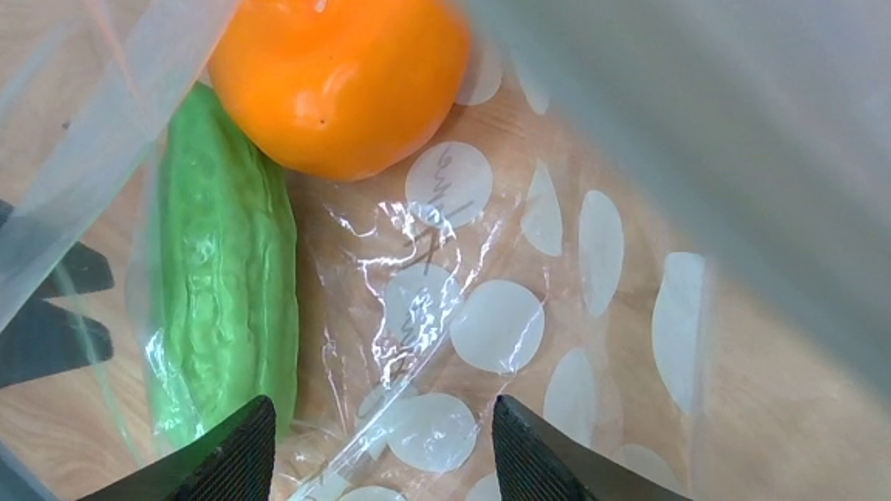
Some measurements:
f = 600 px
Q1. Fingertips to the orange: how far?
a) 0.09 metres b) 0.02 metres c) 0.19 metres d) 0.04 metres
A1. a

